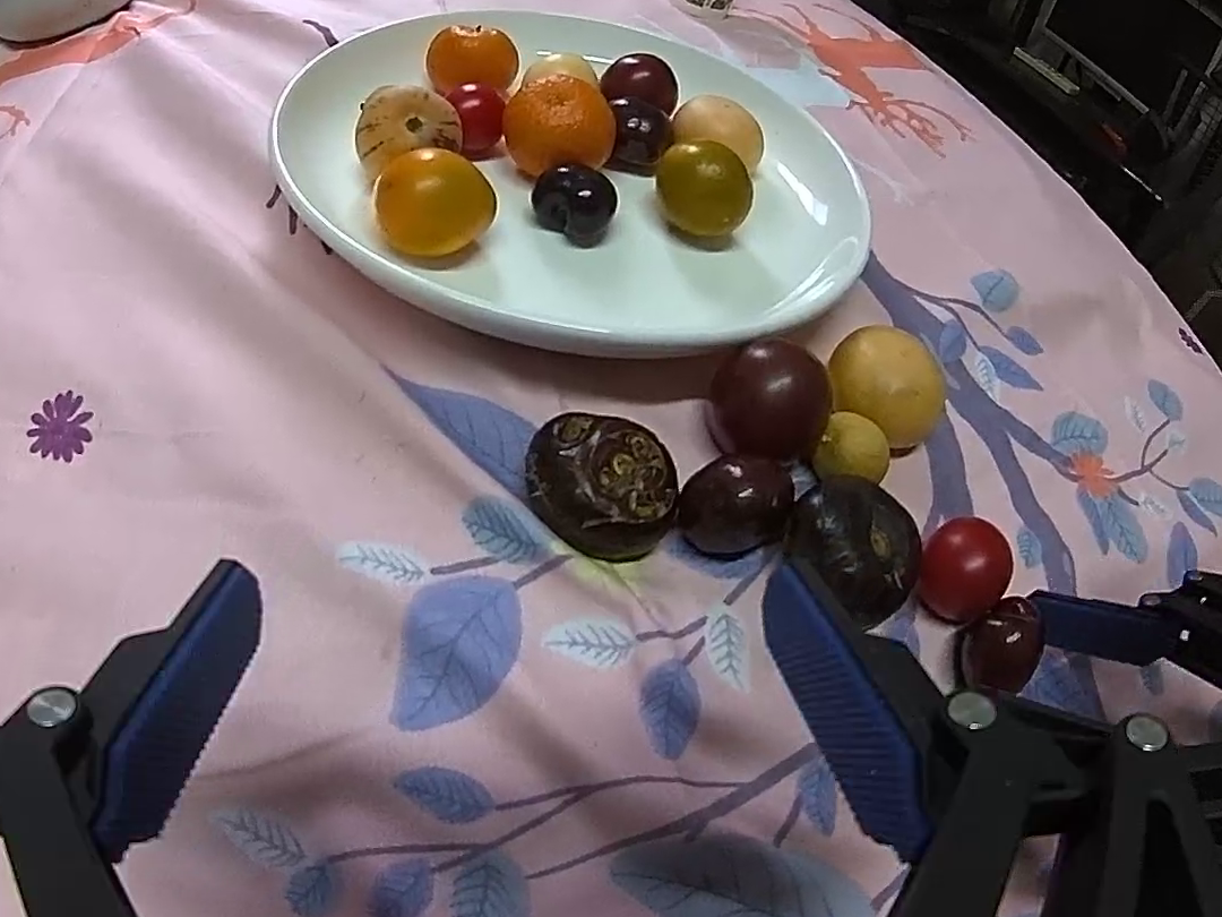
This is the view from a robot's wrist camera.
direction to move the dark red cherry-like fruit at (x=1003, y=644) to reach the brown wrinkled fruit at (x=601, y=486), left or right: left
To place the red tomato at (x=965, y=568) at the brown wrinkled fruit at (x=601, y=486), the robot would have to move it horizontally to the left in the image.
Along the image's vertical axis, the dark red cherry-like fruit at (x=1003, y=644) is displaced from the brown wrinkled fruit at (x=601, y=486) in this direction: down.
